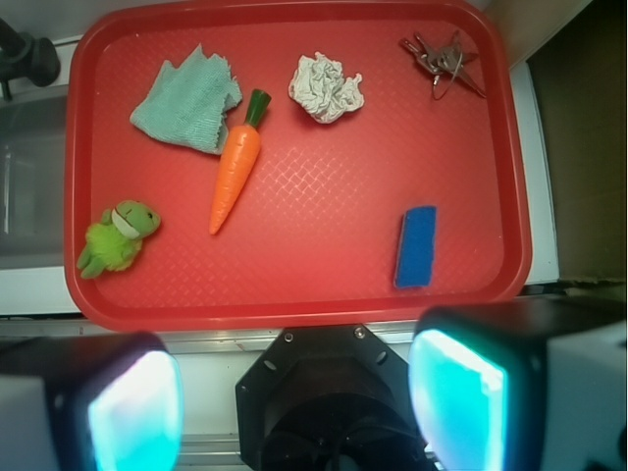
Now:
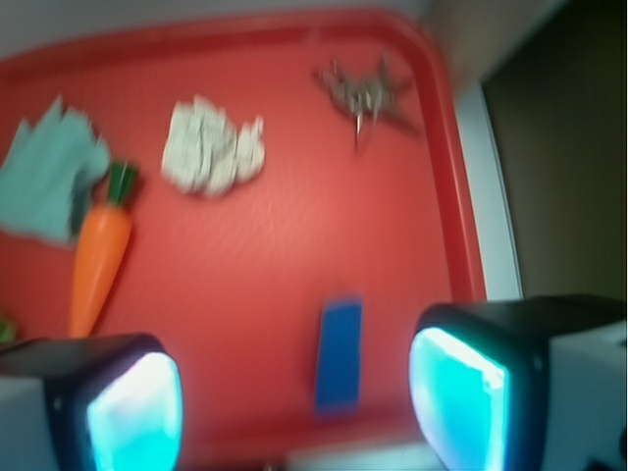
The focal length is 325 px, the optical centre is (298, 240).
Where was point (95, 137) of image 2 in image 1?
[231, 76]
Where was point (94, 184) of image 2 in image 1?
[230, 112]
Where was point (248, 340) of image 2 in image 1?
[345, 237]
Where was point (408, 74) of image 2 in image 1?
[474, 49]
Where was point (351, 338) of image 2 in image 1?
[428, 235]
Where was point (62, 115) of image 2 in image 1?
[206, 56]
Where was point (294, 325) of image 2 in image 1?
[381, 228]
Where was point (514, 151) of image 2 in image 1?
[552, 112]
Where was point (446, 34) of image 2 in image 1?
[505, 21]
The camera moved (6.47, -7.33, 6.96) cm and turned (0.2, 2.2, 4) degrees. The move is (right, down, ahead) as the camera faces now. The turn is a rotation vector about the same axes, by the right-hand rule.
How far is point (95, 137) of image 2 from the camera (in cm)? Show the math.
Match in image 1: (231, 76)
Lens distortion: too large to triangulate
Estimated depth ~ 22.9 cm
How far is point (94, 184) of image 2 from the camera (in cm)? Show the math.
Match in image 1: (230, 112)
Lens distortion: too large to triangulate
Estimated depth ~ 22.8 cm
